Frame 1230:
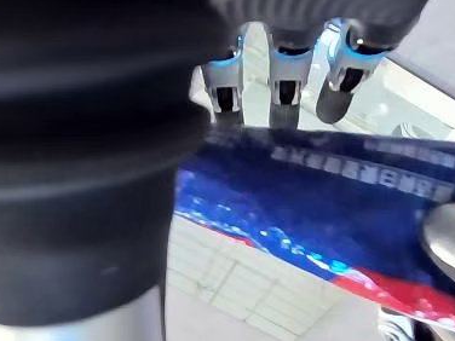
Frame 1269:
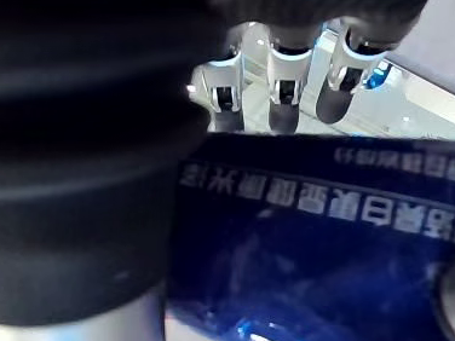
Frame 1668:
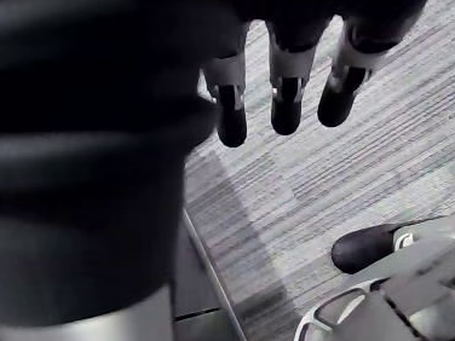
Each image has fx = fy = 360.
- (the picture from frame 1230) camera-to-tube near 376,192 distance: 107mm
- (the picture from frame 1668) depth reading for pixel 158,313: 69mm
